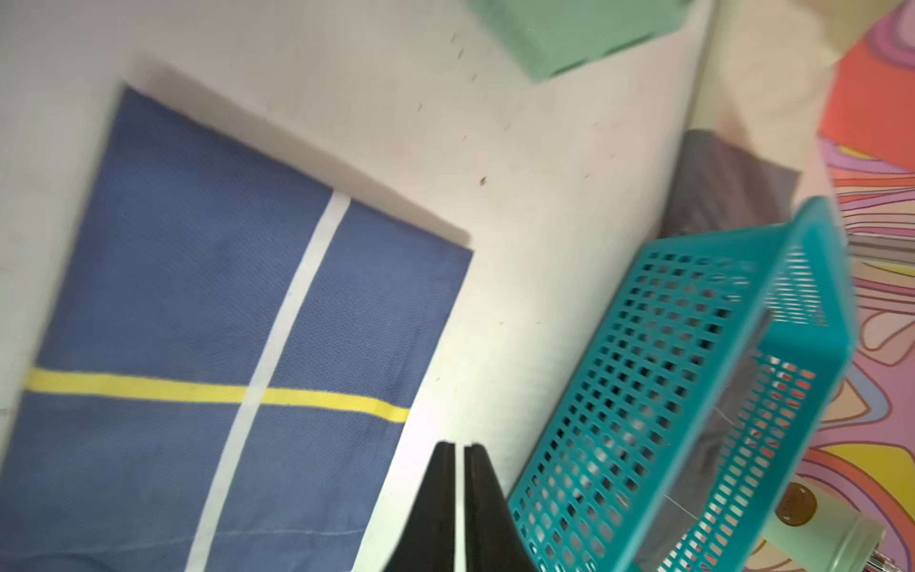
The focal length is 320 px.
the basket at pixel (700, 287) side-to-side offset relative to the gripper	Right 16.8 cm
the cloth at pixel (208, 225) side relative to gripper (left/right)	Left
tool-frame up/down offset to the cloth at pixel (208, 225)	Up 4.5 cm
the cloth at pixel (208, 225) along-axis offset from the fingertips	7.3 cm
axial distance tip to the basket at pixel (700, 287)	13.4 cm
